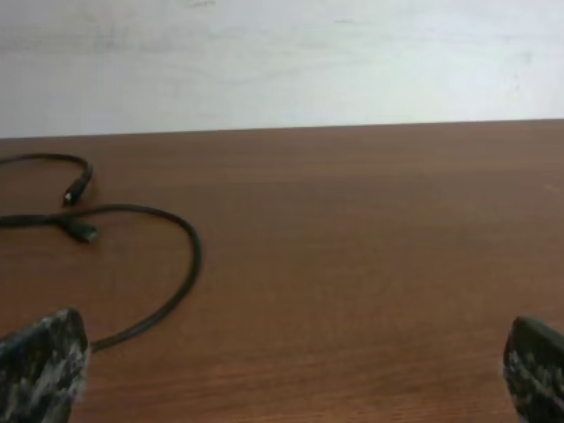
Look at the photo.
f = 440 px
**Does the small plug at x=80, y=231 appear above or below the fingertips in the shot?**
The small plug at x=80, y=231 appears above the fingertips in the shot.

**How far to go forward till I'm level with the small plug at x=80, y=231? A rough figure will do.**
Roughly 27 cm ahead of the tips.

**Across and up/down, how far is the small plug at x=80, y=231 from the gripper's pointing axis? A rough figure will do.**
Go 21 cm left and 15 cm down.

